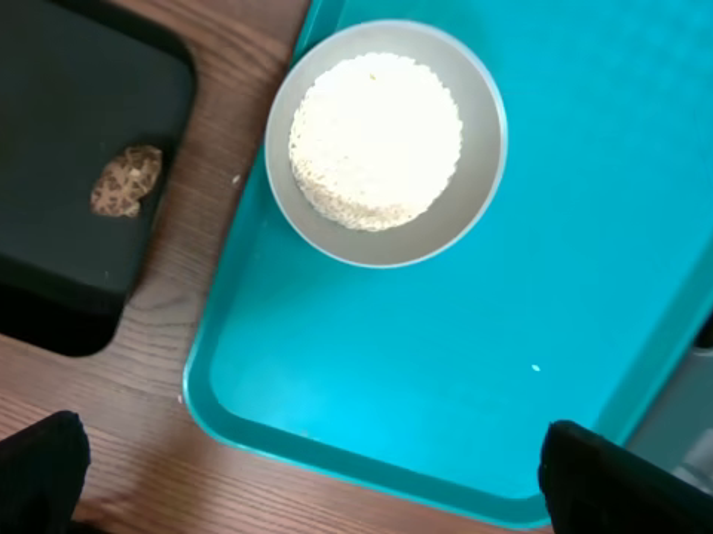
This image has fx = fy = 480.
Considering the small grey bowl at (394, 246) and the teal serving tray at (391, 377), which is farther from the gripper's fingertip position?

the teal serving tray

Left or right: which way does the black tray at (2, 91) travel to reach the teal serving tray at (391, 377) in this shot?

right

So if the arm pushes the gripper 100 mm forward, do the fingertips end up past the black tray at (2, 91) or not?

no

is the teal serving tray at (391, 377) down or up from the black tray at (2, 91) in the photo? one word answer

down

